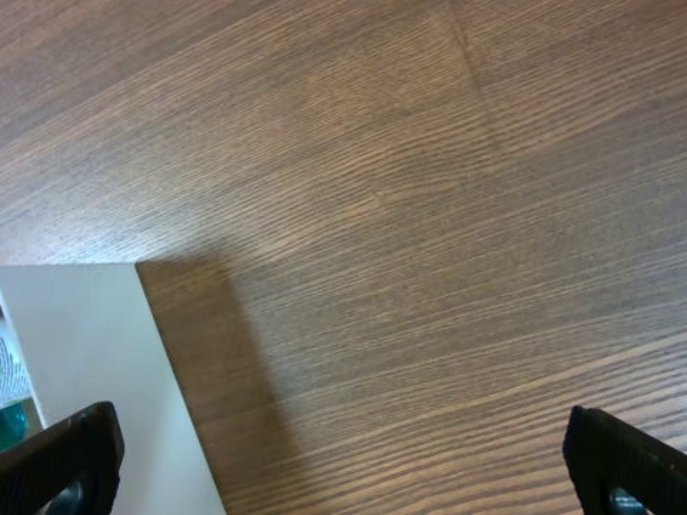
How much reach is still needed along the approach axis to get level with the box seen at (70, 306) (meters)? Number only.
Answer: 0.136
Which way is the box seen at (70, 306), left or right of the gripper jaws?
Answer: left
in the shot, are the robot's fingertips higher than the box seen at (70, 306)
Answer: no
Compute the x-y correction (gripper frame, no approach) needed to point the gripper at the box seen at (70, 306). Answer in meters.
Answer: left: 0.149 and down: 0.053
